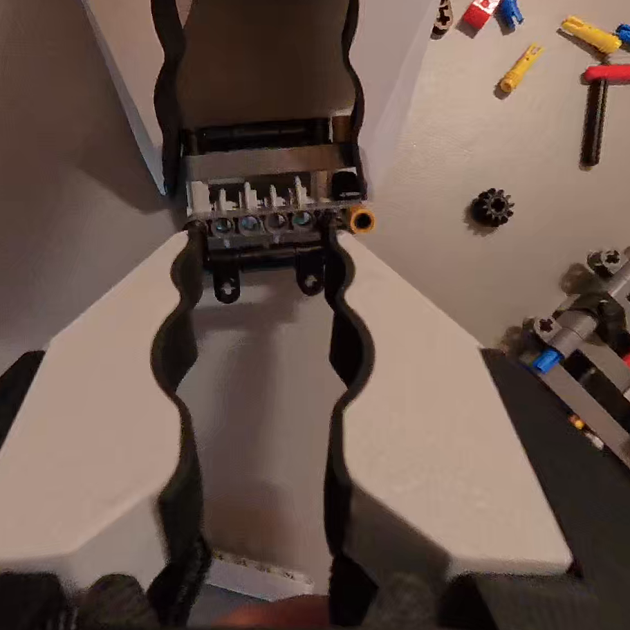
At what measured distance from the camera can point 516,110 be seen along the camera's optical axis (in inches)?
8.08

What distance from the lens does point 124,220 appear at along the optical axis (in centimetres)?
18.7

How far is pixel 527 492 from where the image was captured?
7.4cm

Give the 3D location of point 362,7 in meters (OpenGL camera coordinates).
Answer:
(0.011, 0.078, -0.138)

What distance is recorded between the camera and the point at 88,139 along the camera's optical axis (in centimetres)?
18.6

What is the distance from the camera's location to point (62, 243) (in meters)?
0.184

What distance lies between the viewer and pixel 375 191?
0.589ft

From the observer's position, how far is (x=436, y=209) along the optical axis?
201 mm

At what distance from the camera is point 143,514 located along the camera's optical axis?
6.7cm

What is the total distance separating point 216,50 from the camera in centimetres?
19.2
